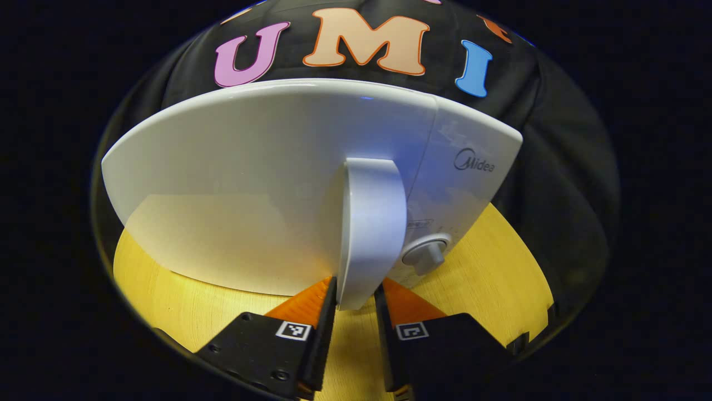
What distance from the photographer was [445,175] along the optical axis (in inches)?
3.22

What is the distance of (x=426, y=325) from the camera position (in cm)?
6.3

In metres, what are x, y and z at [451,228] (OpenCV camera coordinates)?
(0.069, 0.020, 0.113)

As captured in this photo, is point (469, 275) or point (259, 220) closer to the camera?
point (259, 220)

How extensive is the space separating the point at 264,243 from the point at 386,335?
3.88 inches

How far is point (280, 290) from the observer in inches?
6.62

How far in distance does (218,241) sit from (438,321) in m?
0.16

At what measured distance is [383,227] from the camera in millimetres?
62

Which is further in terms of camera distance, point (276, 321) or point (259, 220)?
point (259, 220)

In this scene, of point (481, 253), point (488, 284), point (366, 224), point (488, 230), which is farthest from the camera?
point (488, 230)

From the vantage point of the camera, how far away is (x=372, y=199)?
0.06 m

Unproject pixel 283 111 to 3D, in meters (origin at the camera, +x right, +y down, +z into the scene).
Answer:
(-0.029, -0.041, 0.057)

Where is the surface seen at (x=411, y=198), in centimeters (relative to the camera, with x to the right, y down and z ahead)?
(2.9, -0.3, 9.0)

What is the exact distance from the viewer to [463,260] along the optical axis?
0.27m

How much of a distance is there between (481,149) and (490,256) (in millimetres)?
326

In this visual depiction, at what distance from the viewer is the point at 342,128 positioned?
64 millimetres

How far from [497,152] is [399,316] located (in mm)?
119

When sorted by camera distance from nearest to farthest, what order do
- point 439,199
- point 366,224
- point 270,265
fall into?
point 366,224, point 439,199, point 270,265

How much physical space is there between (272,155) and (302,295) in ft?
0.33

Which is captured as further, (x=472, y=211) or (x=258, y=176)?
(x=472, y=211)

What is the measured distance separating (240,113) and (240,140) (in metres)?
0.01

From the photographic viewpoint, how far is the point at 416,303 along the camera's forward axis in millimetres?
91

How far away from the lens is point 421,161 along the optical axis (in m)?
0.08
